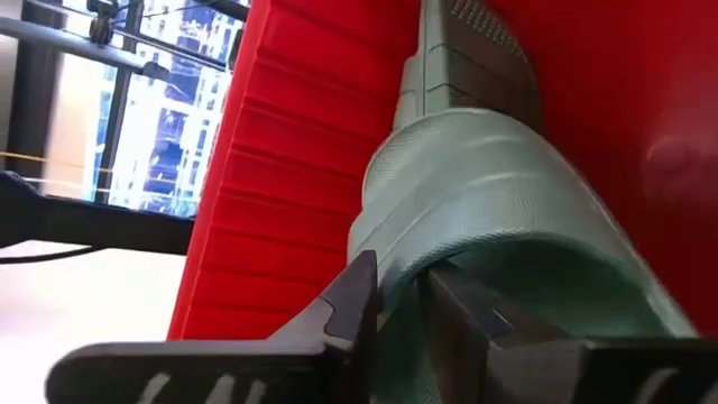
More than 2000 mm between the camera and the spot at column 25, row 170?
yes

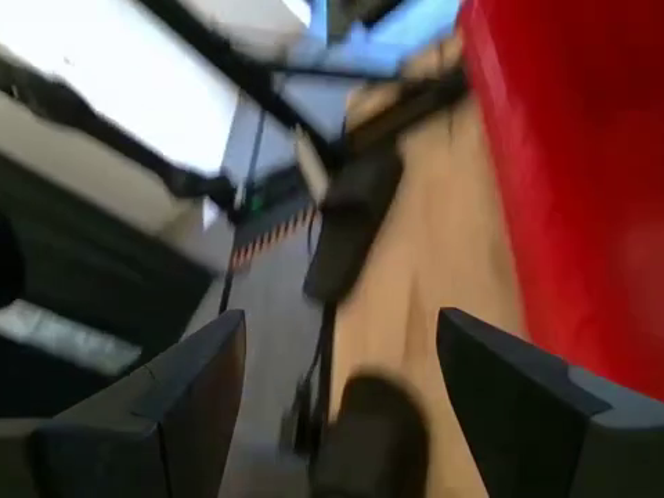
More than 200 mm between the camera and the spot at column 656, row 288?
yes

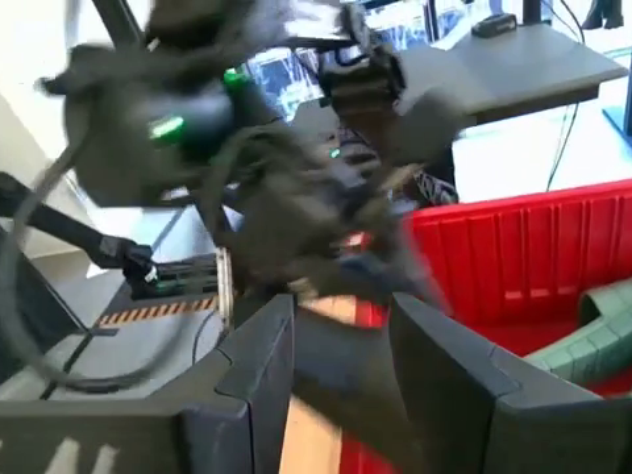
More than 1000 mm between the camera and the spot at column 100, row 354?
yes

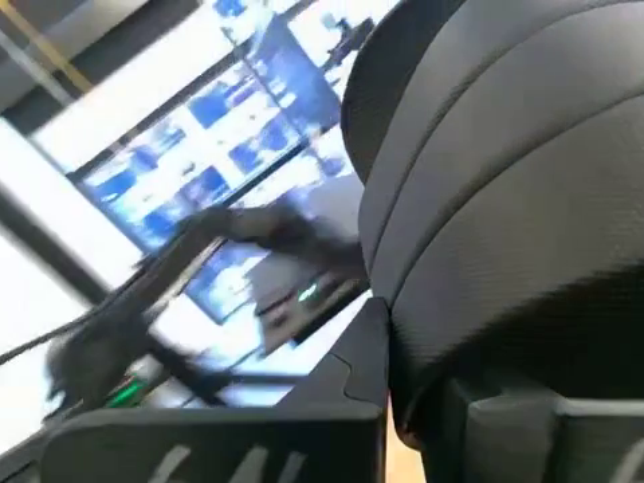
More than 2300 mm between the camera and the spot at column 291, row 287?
no

